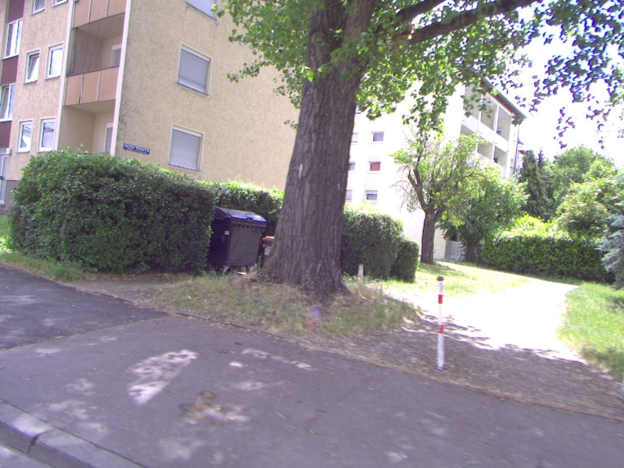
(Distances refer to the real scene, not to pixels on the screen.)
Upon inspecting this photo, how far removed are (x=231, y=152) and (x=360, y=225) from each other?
26.1ft

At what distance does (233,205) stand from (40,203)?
511 centimetres

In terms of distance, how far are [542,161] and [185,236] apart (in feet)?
158

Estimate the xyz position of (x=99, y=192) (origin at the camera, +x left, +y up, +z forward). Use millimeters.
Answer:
(3616, 677, 8012)

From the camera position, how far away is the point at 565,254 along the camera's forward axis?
2704cm

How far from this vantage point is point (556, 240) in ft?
90.9

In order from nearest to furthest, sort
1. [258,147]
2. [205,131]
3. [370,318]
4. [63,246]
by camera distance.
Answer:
[370,318]
[63,246]
[205,131]
[258,147]

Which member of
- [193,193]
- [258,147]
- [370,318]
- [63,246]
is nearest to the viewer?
[370,318]

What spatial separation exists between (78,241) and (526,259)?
27618 mm

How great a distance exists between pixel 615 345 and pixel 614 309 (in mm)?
5972

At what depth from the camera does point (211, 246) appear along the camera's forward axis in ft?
34.4

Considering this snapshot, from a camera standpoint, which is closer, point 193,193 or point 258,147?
point 193,193

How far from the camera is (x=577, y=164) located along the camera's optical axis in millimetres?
44800

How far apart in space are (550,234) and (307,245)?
2563 centimetres

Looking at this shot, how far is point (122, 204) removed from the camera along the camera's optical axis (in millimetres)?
8262

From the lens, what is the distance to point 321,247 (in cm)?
713

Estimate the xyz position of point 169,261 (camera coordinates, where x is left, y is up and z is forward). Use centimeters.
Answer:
(277, -51, 910)

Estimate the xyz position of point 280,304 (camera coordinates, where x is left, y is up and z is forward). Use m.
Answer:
(0.42, -0.92, 6.26)

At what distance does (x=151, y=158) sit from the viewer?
1583 cm

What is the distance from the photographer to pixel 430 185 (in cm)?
2175

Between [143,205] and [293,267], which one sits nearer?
[293,267]

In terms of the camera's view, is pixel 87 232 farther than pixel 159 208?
No

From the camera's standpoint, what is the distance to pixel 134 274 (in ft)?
28.2
